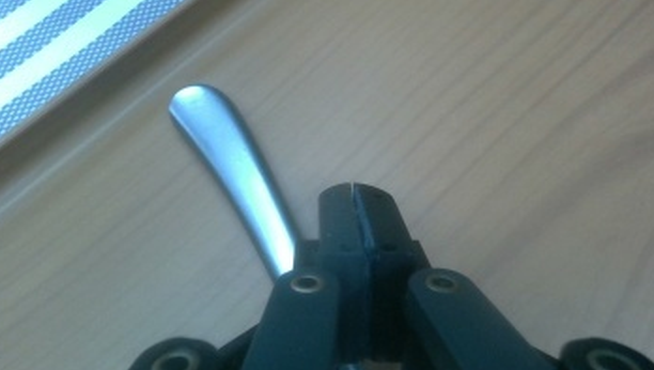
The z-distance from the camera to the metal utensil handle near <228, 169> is 12 cm.
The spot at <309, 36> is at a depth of 14 cm.
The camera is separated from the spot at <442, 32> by 14 cm.
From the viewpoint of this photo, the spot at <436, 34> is 14 cm away.
